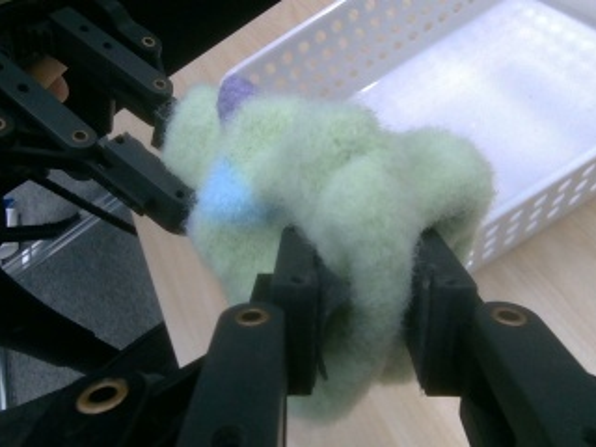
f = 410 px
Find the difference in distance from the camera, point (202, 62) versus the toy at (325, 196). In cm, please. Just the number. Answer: 38.5
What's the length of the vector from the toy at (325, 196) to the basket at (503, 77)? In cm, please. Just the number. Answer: 30.3
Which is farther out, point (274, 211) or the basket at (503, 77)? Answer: basket at (503, 77)
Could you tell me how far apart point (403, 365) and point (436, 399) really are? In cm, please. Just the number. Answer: 16.8
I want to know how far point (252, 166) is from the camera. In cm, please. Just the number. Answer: 9.5
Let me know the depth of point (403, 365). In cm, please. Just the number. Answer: 8.6
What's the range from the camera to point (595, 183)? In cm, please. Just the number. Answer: 22.2
